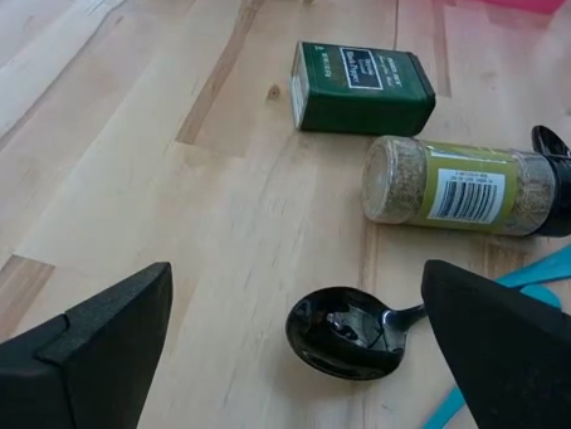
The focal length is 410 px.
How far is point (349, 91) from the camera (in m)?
0.24
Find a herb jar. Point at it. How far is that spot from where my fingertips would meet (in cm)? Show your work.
Where the fingertips would meet: at (299, 278), depth ≈ 11.0 cm
Herb jar: at (438, 184), depth ≈ 19.2 cm
Forward = object depth - fingertip depth = 19.2 - 11.0 = 8.2 cm
Right of the fingertips ≈ 7.3 cm
Down from the fingertips ≈ -3.0 cm
Straight-line distance = √(forward² + right² + down²) = √(8.2² + 7.3² + (-3.0)²) = 11.4 cm
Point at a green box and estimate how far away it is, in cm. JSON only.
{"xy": [362, 93], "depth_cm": 24.0}
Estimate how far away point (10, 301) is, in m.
0.18
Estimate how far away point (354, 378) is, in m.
0.16
